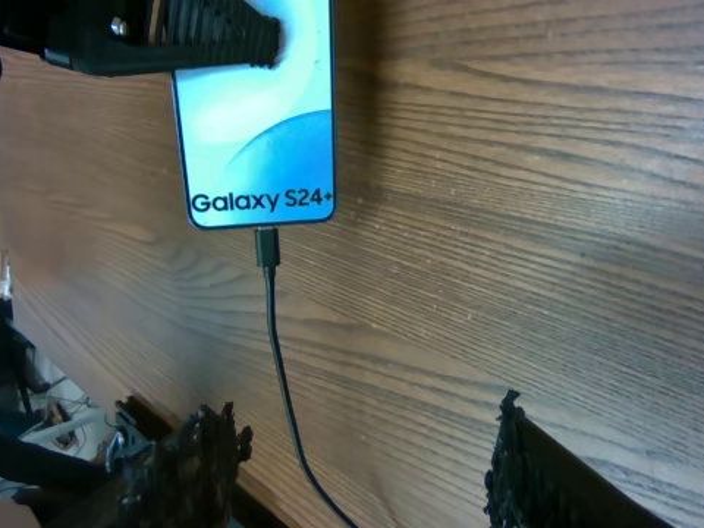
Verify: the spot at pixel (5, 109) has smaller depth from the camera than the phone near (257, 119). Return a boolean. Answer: False
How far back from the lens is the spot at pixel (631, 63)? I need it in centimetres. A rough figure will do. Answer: 20 centimetres.
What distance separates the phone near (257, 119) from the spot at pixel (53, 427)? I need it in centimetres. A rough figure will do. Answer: 315 centimetres.
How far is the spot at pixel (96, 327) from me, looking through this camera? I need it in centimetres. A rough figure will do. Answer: 59 centimetres.
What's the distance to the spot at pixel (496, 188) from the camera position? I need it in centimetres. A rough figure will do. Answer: 24 centimetres.
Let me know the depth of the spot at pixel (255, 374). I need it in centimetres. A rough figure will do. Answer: 40 centimetres.
